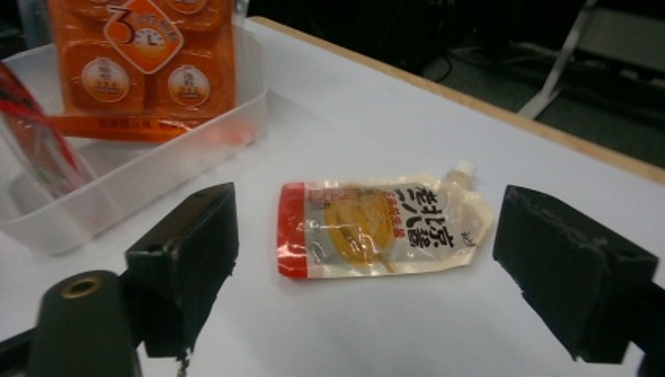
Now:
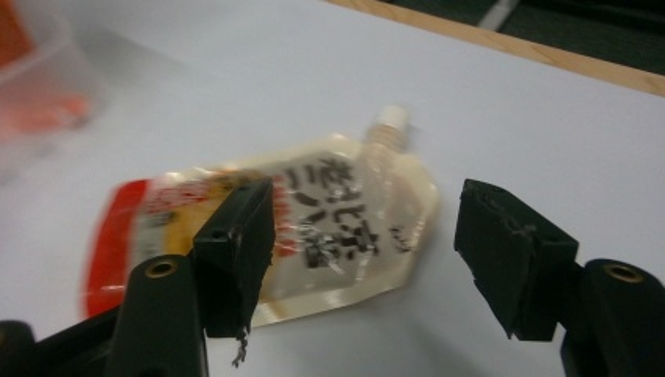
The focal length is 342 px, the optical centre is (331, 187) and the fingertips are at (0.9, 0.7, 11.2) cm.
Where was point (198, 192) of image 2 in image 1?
[340, 194]
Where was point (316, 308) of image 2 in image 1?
[414, 270]
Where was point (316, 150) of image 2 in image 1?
[412, 181]
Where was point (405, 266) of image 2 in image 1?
[471, 253]
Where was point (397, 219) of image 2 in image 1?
[466, 228]
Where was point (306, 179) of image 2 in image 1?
[409, 197]
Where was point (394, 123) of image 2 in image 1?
[466, 171]
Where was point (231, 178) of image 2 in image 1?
[360, 189]
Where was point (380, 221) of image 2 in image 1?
[454, 228]
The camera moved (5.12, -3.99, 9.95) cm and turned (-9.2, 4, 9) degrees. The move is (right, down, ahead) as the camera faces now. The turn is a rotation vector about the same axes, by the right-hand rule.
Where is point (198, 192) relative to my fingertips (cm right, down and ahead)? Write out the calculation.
In image 1: (340, 194)
Lens distortion: small
Corrected for the turn = (340, 194) rotated by (9.2, -4, -9) degrees = (313, 139)
Parallax in x = 313 - 198 = 115 px
Pixels from centre = 313 - 331 = -18 px
Depth = (focal length * move right - pixels from centre * move ahead) / parallax = (342 * 5.12 - (-18) * 9.95) / 115 = (1751.04 - (-179.1)) / 115 = 1930.14 / 115 = 16.8 cm
Right of the camera = (x - centre x) * depth / focal length = (198 - 331) * 16.8 / 342 = -6.5 cm
Down from the camera = (y - centre y) * depth / focal length = (192 - 187) * 16.8 / 342 = 0.2 cm
From the fingertips = (right, down, depth) - fingertips = (-6.5, 0.2, 16.8) - (0.9, 0.7, 11.2) = (-7.4, -0.5, 5.6) cm
Between the fingers? no
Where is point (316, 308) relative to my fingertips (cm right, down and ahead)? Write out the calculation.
In image 1: (414, 270)
Lens distortion: small
Corrected for the turn = (414, 270) rotated by (9.2, -4, -9) degrees = (395, 201)
Parallax in y = 201 - 308 = -107 px
Pixels from centre = 201 - 187 = 14 px
Depth = (focal length * move down - pixels from centre * move ahead) / parallax = (342 * (-3.99) - 14 * 9.95) / (-107) = (-1364.58 - 139.3) / (-107) = -1503.88 / (-107) = 14.1 cm
Right of the camera = (x - centre x) * depth / focal length = (316 - 331) * 14.1 / 342 = -0.6 cm
Down from the camera = (y - centre y) * depth / focal length = (308 - 187) * 14.1 / 342 = 5.0 cm
From the fingertips = (right, down, depth) - fingertips = (-0.6, 5.0, 14.1) - (0.9, 0.7, 11.2) = (-1.5, 4.3, 2.9) cm
Between the fingers? no
